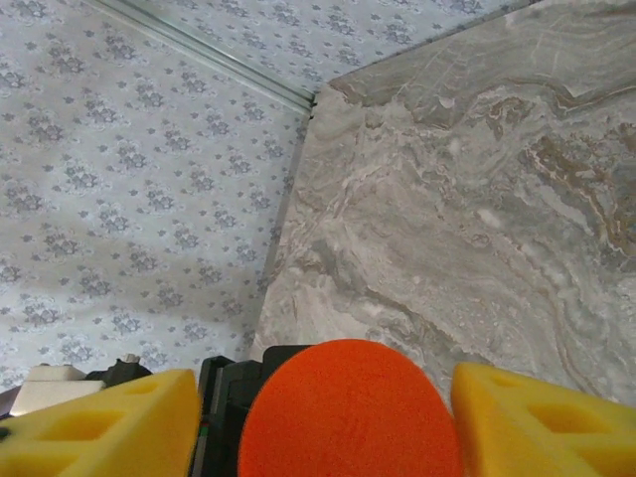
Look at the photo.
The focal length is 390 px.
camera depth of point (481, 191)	0.44 meters
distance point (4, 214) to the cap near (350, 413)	0.71 meters
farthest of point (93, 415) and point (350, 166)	point (350, 166)
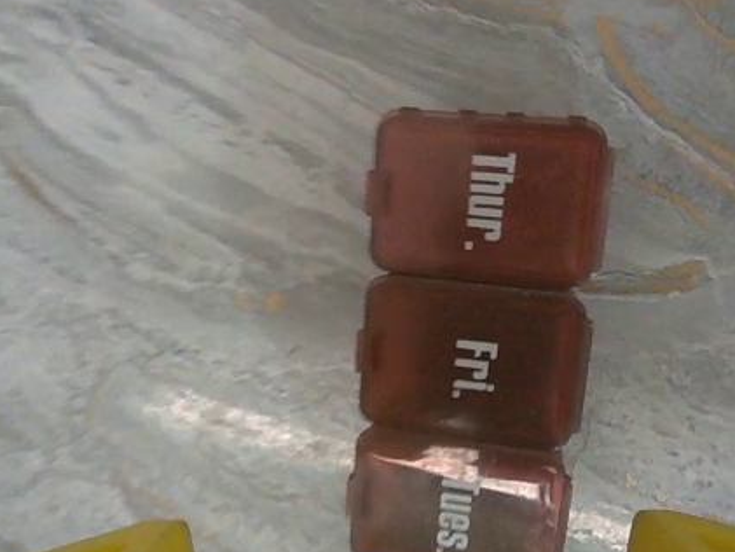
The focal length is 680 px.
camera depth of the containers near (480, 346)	0.12 meters
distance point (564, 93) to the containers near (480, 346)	0.05 meters
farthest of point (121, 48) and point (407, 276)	point (121, 48)
